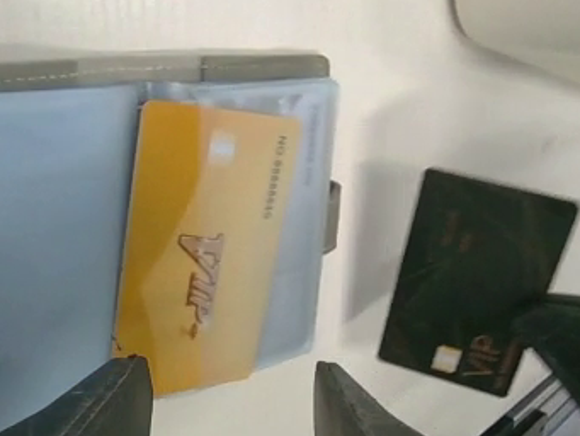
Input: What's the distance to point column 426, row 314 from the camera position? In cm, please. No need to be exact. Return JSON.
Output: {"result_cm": 26}
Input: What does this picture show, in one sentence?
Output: It shows a robot gripper's view of two VIP cards, one yellow-orange in a clear-pocketed blue holder and one black, over a white surface.
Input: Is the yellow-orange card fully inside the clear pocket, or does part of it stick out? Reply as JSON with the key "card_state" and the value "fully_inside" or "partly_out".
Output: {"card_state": "partly_out"}
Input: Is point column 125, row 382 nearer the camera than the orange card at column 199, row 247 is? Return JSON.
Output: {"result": true}
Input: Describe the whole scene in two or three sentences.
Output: A yellow-orange VIP card lies partly tucked into a clear pocket of a light blue holder with grey trim, resting on a white surface. To the right is a black card that also has VIP lettering and a gold chip-like square. Dark gripper fingertips show along the bottom edge, and another dark gripper-like part overlaps the black card at the right.
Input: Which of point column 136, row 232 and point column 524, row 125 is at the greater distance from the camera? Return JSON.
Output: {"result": "point column 524, row 125"}
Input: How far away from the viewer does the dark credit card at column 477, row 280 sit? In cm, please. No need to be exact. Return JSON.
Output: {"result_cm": 24}
